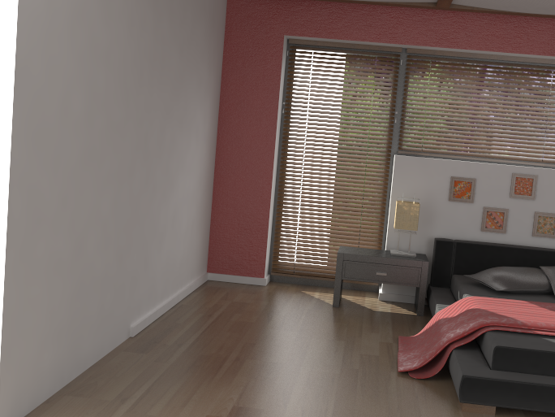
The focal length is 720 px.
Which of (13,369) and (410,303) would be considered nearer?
(13,369)

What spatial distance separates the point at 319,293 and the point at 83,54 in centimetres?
328

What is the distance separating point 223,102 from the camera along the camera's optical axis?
6072 millimetres

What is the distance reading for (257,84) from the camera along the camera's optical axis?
6020 mm

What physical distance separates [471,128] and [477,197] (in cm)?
64

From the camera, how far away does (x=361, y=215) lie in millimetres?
6152

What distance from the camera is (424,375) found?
155 inches

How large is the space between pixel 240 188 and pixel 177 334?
6.28ft

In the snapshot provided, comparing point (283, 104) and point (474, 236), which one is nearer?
point (474, 236)

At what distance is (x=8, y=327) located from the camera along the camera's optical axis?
2875 mm

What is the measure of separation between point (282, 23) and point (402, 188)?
1.68 metres

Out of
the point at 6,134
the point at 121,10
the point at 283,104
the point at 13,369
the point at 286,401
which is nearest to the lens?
the point at 6,134

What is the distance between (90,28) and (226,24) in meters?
2.78

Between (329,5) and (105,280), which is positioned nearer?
(105,280)

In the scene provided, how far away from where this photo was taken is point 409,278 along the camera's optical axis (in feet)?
17.8

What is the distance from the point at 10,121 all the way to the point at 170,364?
1.68 m

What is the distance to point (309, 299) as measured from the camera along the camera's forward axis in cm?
574

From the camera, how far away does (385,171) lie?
6111mm

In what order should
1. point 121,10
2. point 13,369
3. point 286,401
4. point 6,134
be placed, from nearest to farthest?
point 6,134, point 13,369, point 286,401, point 121,10

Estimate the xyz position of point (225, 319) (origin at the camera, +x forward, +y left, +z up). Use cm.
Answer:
(493, 35, -75)

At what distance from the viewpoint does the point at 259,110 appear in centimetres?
604

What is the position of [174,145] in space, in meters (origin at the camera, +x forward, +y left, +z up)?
(4.90, 0.69, 0.42)

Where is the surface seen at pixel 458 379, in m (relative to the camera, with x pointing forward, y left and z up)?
(3.52, -0.89, -0.84)
